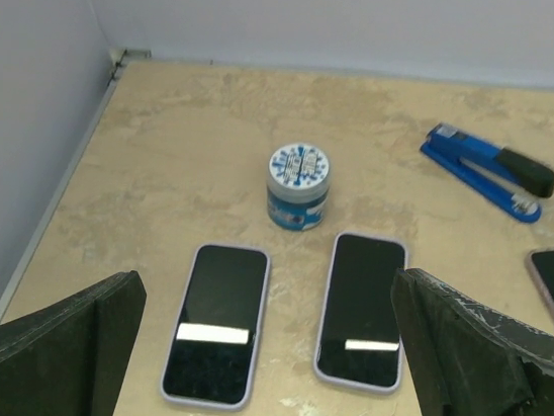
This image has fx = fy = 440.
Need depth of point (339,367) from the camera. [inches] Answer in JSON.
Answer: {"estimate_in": 14.4}
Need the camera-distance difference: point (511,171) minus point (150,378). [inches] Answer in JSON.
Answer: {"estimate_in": 2.7}
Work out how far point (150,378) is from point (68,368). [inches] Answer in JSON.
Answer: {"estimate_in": 11.9}
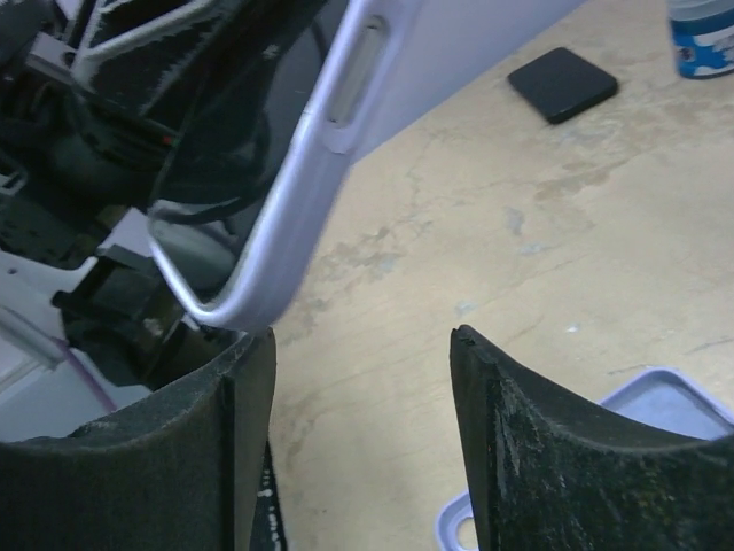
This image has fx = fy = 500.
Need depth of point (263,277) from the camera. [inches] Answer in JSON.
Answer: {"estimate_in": 3.5}
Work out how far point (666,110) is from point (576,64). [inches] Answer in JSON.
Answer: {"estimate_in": 5.6}
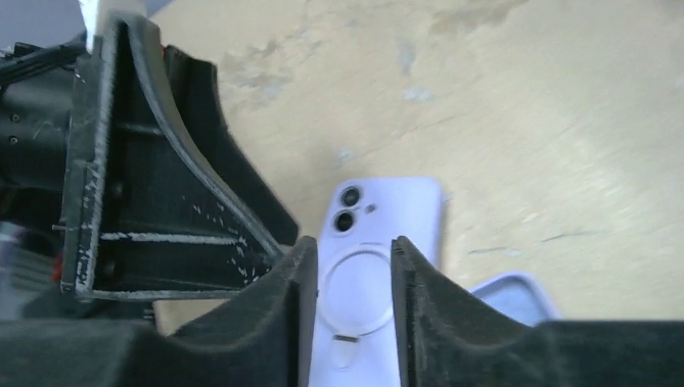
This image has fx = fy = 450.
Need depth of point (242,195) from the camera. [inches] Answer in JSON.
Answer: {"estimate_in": 10.6}
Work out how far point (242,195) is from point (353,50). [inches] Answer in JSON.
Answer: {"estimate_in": 6.7}
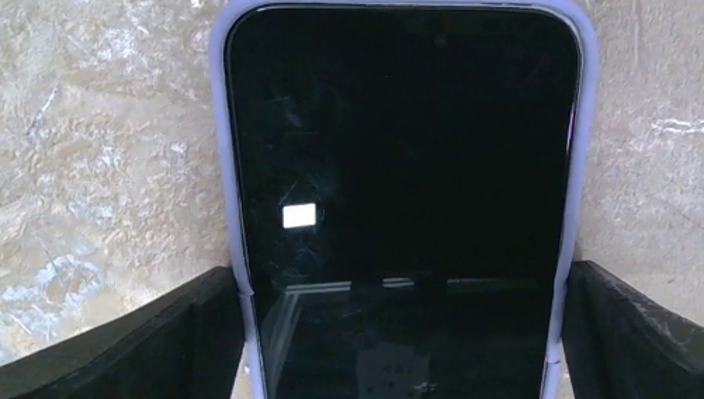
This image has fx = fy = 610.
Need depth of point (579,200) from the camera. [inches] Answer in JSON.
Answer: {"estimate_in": 5.3}
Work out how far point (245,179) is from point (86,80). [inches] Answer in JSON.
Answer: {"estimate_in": 1.6}
